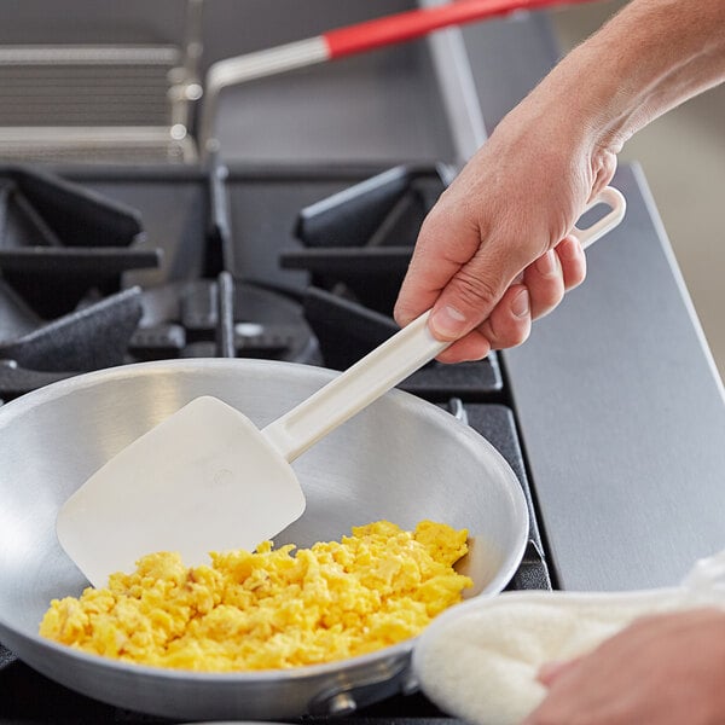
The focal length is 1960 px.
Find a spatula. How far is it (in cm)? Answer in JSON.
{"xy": [231, 463], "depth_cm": 98.3}
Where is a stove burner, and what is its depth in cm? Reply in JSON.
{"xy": [209, 319], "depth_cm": 121.6}
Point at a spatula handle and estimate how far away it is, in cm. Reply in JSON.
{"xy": [389, 365], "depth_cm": 99.3}
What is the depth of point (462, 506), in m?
0.97
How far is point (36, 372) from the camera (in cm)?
110.6
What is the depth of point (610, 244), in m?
1.31
